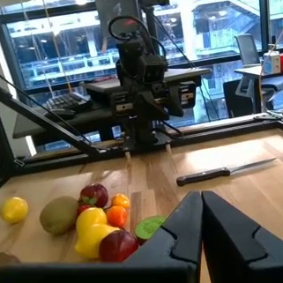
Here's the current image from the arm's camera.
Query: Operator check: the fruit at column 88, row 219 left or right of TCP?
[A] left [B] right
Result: A
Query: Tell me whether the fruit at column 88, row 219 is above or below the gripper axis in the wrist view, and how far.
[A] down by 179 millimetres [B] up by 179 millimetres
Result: A
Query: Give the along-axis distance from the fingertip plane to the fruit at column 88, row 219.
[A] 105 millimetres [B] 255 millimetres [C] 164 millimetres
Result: B
